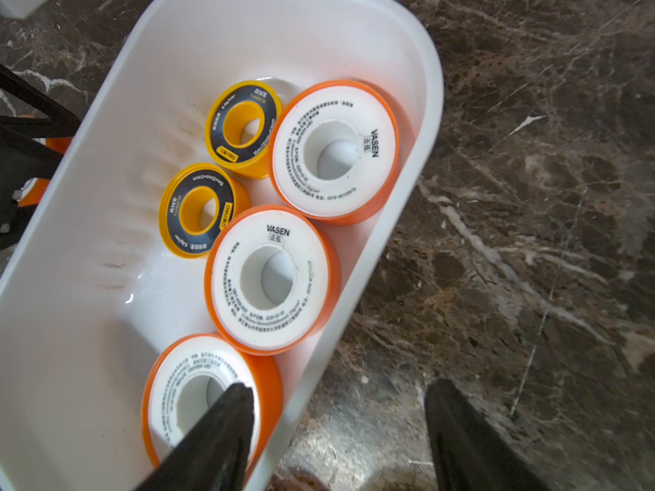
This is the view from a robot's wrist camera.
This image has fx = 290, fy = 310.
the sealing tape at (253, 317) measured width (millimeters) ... 75
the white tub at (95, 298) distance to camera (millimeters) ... 189
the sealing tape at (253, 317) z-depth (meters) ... 0.150
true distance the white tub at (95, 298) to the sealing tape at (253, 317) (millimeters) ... 122
